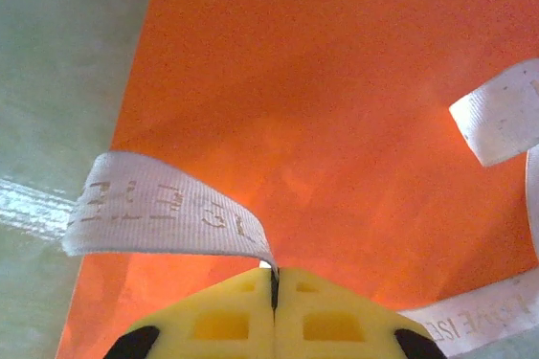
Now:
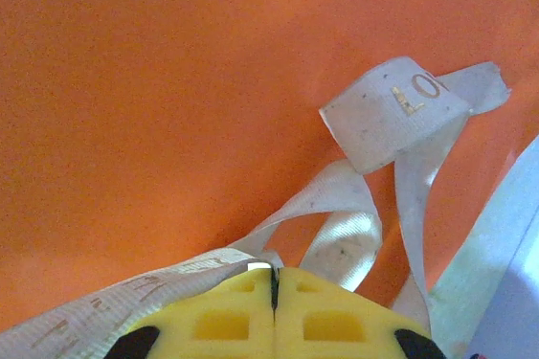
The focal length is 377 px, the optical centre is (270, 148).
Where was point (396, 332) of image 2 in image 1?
on the gripper
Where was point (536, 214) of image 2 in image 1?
out of view
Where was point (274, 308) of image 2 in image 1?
on the gripper
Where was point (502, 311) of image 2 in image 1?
out of view
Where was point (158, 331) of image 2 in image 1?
on the gripper
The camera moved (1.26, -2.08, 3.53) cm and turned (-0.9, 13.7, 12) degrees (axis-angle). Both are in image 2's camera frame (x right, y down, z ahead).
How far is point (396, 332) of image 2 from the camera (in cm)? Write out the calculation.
Match in image 1: it moves with the camera, so can't triangulate
Depth by eye ≈ 6.2 cm
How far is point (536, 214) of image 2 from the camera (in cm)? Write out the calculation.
Match in image 1: out of view, so can't triangulate
Depth by eye ≈ 56.5 cm
